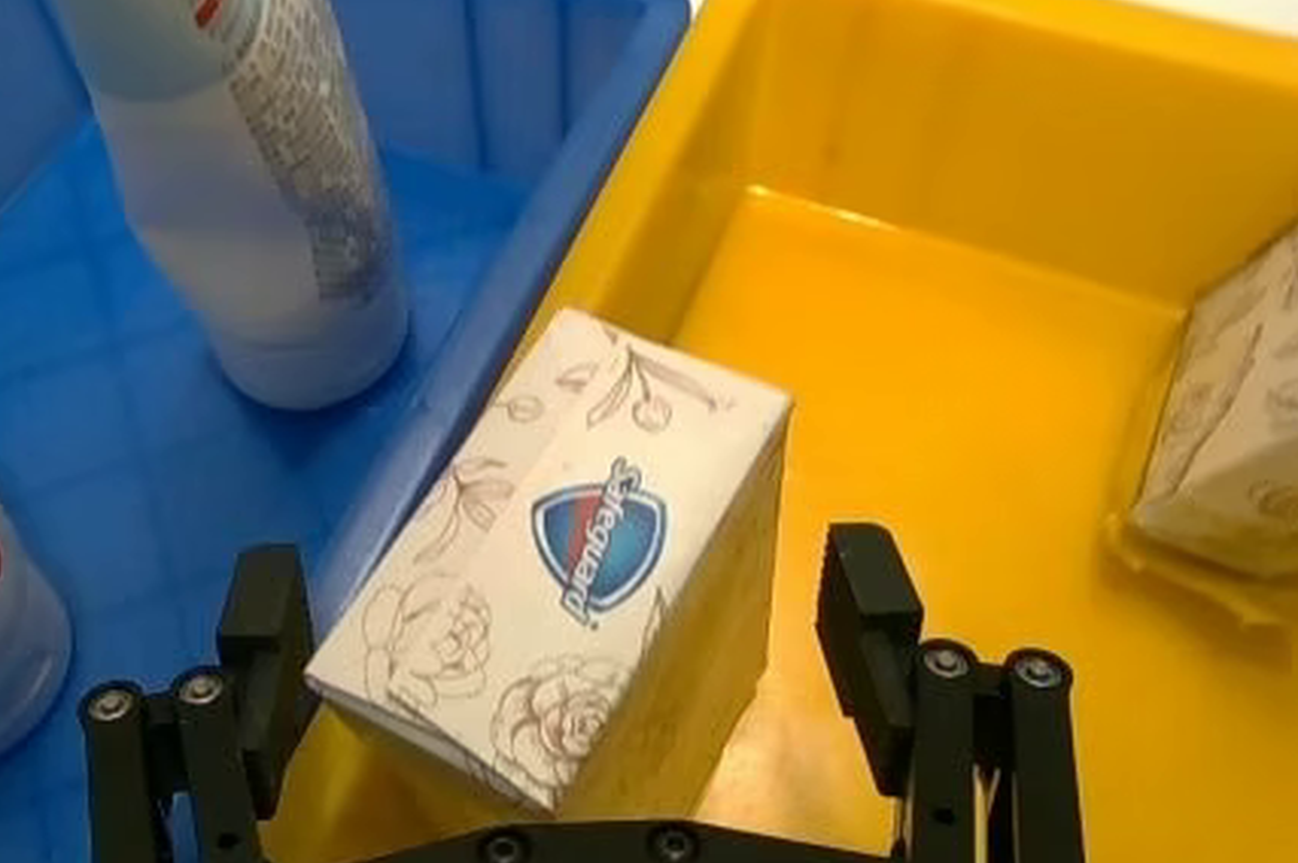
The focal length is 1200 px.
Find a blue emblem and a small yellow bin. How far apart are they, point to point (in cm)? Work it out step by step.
Blue emblem: pixel (560, 551), depth ≈ 12.9 cm
Small yellow bin: pixel (1001, 153), depth ≈ 26.4 cm
Difference across the image ≈ 12.8 cm
Depth difference = 26.4 − 12.9 = 13.5 cm
Distance = √(difference across the image² + depth difference²) = √(12.8² + 13.5²) = 18.6 cm
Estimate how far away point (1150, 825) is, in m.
0.222
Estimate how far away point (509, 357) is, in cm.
20.2
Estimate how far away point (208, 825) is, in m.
0.140
